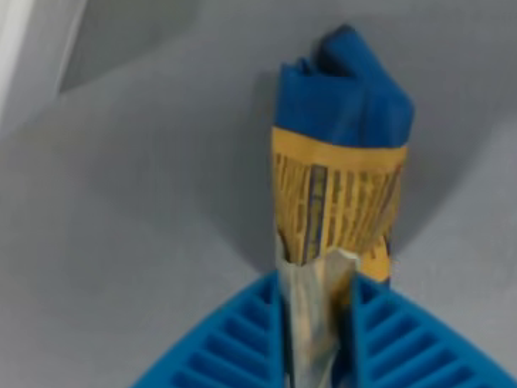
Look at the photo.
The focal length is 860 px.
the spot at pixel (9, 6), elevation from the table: 4.5 cm.
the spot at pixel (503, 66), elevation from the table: 0.0 cm.
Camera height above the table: 19.0 cm.
